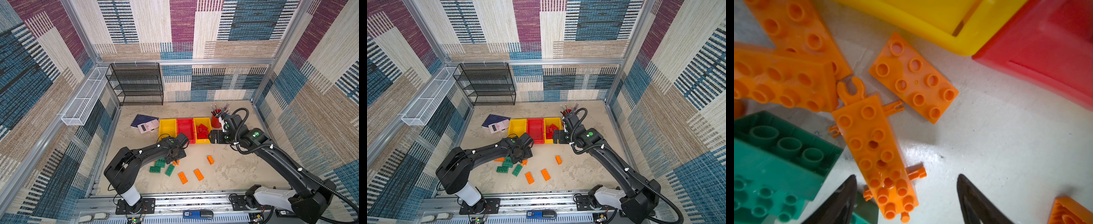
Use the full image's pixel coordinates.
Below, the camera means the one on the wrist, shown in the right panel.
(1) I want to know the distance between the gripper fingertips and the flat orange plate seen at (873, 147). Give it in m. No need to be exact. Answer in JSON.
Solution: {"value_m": 0.03}
